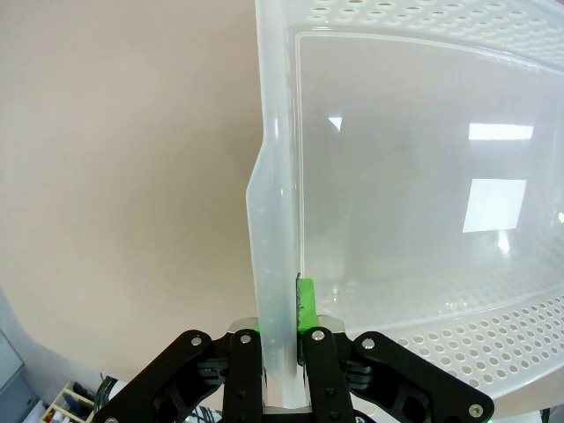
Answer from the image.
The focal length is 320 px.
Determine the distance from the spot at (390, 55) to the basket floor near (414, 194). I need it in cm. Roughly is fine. I get 10 centimeters.
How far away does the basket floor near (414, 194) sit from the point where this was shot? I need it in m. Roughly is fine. 0.22 meters.
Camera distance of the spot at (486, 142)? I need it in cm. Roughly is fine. Roughly 19 centimeters from the viewpoint.
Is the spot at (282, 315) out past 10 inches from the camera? No.
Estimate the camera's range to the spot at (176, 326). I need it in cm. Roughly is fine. About 31 centimeters from the camera.
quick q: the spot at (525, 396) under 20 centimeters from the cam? No.
